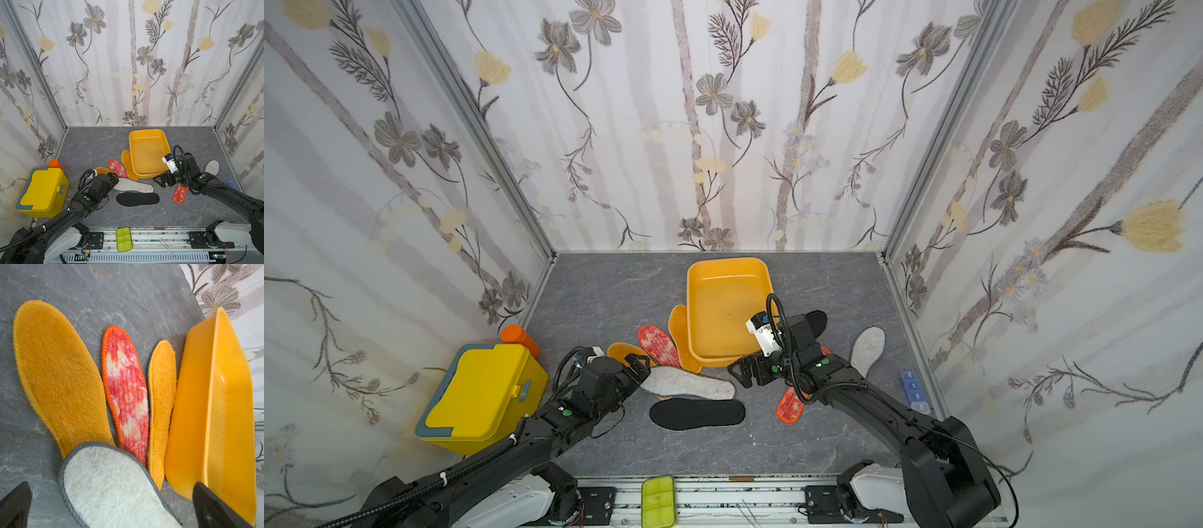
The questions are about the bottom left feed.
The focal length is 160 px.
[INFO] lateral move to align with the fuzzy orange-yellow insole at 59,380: 51 millimeters left
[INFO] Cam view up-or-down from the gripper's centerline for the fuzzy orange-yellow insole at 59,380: up
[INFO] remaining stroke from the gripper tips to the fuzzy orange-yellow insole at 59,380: 81 millimeters
